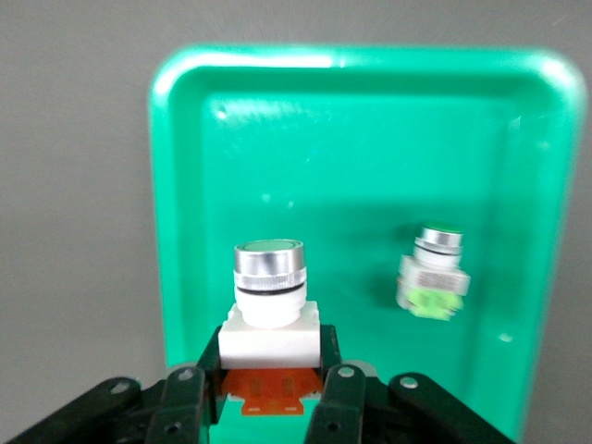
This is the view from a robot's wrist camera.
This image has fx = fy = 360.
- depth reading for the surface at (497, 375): 0.263 m
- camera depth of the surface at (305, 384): 0.134 m
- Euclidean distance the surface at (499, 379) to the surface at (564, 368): 0.066 m
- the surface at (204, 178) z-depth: 0.260 m
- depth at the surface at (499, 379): 0.262 m
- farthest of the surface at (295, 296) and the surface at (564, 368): the surface at (564, 368)
